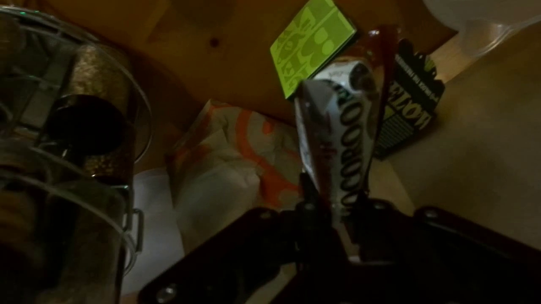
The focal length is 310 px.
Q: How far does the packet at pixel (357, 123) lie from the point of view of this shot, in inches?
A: around 4.0in
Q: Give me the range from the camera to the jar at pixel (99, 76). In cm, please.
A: around 22.2cm
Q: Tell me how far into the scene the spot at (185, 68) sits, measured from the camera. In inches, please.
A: around 11.8in
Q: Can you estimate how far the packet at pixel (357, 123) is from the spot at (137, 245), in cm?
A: around 17.1cm
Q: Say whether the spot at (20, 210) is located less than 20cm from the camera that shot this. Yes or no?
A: yes
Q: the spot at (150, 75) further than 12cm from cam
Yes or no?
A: yes
